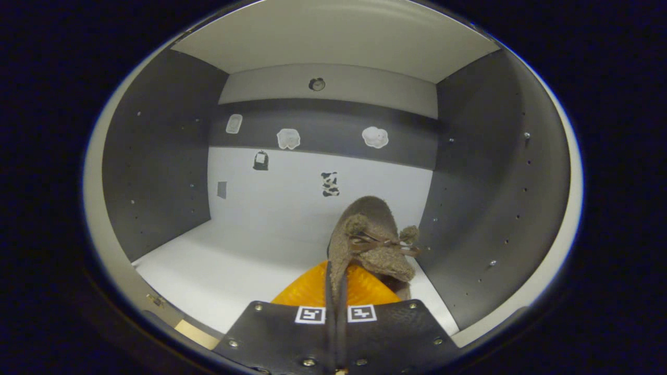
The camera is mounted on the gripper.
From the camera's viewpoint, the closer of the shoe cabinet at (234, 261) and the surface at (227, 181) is the shoe cabinet at (234, 261).
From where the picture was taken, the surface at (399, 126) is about 278 millimeters away.
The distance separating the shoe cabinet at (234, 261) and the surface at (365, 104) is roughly 400 millimeters.
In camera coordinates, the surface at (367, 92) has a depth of 263 millimeters.
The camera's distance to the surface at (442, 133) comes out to 257 millimeters.
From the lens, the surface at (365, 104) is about 270 millimeters away.
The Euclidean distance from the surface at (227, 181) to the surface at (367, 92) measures 362 millimeters.
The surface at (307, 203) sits 325 millimeters from the camera.
